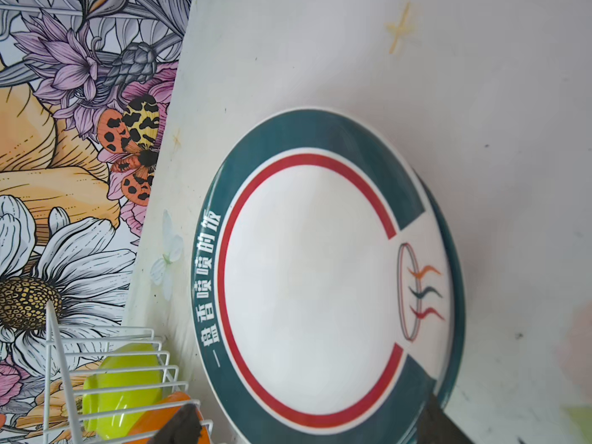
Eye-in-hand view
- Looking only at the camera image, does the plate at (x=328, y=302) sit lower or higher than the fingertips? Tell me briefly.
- The plate at (x=328, y=302) is higher in the camera image.
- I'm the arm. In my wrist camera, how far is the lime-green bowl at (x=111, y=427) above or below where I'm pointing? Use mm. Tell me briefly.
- Go 190 millimetres down.
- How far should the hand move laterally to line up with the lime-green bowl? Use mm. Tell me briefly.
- From here, 199 millimetres left.
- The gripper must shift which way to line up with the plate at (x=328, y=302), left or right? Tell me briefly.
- I'd say right.
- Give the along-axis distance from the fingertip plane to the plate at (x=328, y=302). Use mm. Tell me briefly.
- 80 millimetres ahead.
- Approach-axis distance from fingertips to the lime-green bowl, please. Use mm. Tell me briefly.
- Around 127 millimetres to go.
